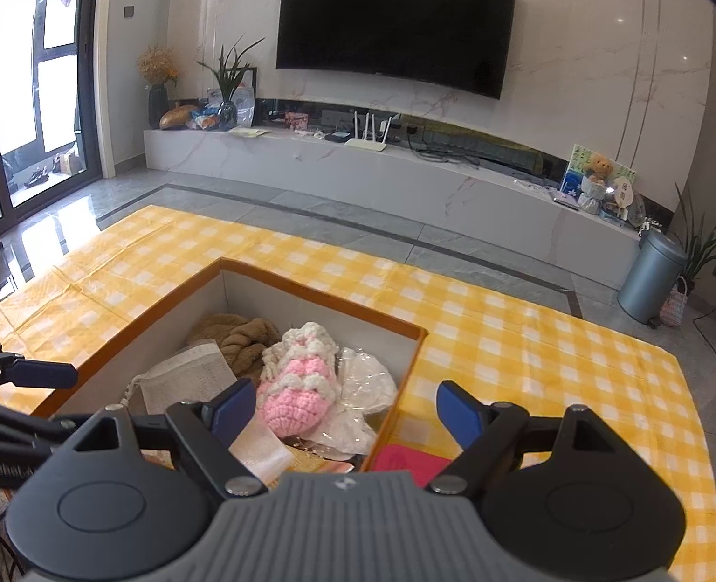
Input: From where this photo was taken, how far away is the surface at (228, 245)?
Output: Approx. 530 millimeters.
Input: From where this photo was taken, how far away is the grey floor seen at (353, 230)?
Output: Approx. 1475 millimeters.
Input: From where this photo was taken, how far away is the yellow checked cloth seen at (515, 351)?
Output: Approx. 410 millimeters.
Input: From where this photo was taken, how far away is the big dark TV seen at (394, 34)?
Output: Approx. 1291 millimeters.
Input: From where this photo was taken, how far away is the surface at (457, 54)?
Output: Approx. 1253 millimeters.
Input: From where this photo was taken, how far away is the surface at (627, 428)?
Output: Approx. 312 millimeters.
